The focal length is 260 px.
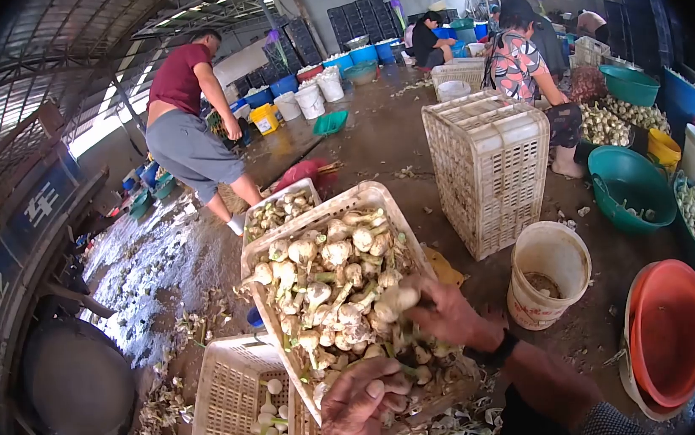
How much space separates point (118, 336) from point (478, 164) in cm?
281.0

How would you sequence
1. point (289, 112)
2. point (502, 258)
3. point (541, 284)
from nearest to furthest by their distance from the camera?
point (541, 284) < point (502, 258) < point (289, 112)

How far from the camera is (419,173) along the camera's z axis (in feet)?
4.96

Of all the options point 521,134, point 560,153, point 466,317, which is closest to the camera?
point 466,317

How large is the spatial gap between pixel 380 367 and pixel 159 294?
6.923 feet

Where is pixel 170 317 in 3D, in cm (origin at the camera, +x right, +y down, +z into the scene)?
(-119.7, 64.6, 135.5)

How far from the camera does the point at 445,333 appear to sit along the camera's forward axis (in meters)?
0.31

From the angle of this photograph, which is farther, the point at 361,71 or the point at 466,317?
the point at 361,71

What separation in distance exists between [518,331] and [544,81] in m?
1.05

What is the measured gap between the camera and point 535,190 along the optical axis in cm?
72.8

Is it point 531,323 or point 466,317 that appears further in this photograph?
point 531,323

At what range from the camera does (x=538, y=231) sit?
676 millimetres

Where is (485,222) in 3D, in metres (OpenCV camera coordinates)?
(0.458, 0.011, 0.779)

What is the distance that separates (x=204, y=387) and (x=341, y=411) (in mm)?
660

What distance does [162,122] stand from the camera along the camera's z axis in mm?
1051

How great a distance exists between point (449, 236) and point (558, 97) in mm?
903

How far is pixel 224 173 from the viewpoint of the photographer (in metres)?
1.36

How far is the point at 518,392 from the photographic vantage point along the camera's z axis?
0.25m

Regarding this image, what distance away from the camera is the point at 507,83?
0.89 metres

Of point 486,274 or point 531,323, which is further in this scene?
point 486,274

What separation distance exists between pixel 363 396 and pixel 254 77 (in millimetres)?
8573

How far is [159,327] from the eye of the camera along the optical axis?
132.3 centimetres

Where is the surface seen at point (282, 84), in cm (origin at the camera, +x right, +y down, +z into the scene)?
(-163.4, -344.1, 593.2)
